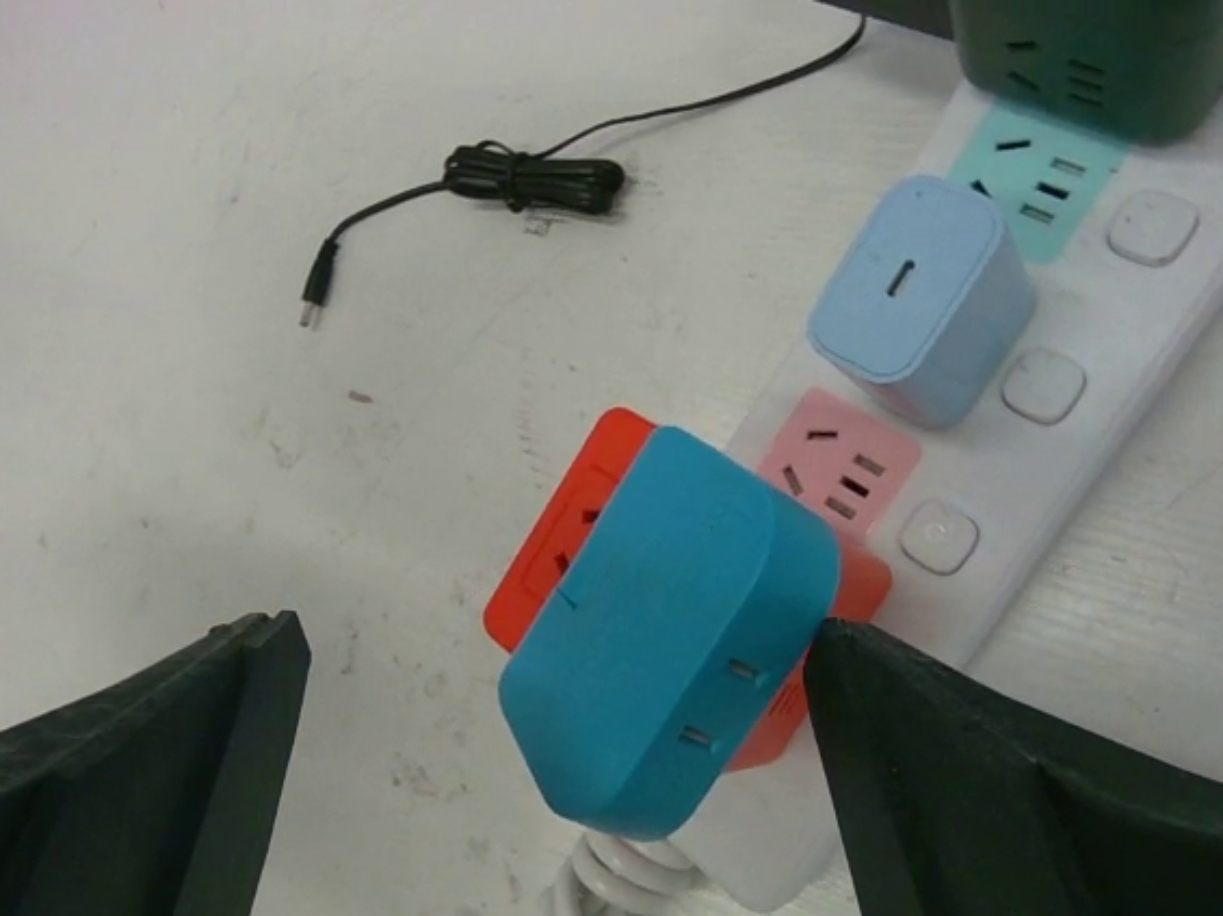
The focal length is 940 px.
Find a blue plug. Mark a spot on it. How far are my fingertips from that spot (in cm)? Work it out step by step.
Where the fingertips would meet: pixel (551, 634), depth ≈ 14.9 cm
Blue plug: pixel (689, 605), depth ≈ 14.8 cm
Forward = object depth - fingertip depth = 14.8 - 14.9 = -0.1 cm
Right of the fingertips ≈ 2.2 cm
Down from the fingertips ≈ -0.5 cm
Total distance = √(forward² + right² + down²) = √((-0.1)² + 2.2² + (-0.5)²) = 2.3 cm
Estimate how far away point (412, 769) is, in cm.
32.1
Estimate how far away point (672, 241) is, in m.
0.30
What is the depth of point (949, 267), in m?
0.19
